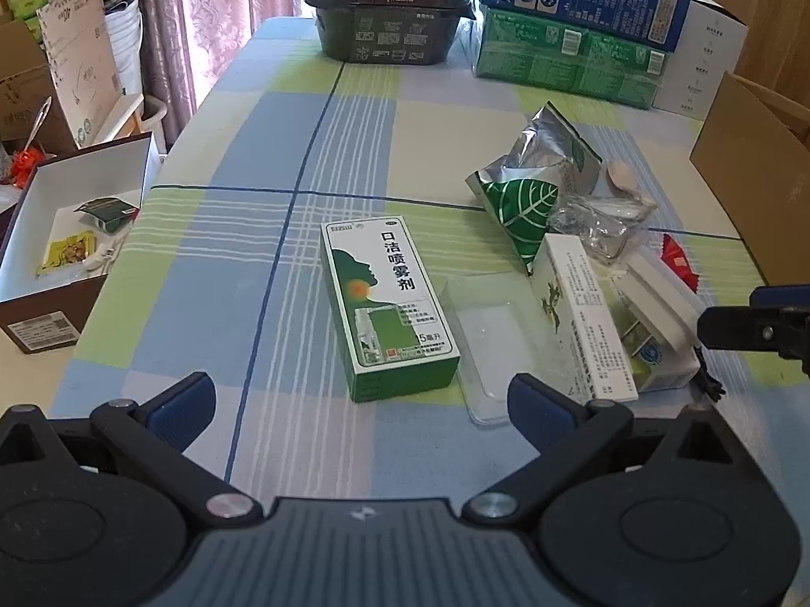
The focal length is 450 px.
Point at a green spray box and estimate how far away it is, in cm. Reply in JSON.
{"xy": [396, 344], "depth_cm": 22.6}
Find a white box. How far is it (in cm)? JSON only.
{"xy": [567, 289], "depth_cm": 24.6}
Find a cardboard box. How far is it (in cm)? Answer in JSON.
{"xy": [41, 311], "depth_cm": 47.5}
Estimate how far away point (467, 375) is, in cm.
25.0
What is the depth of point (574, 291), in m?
0.246
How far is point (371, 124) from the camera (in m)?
0.425
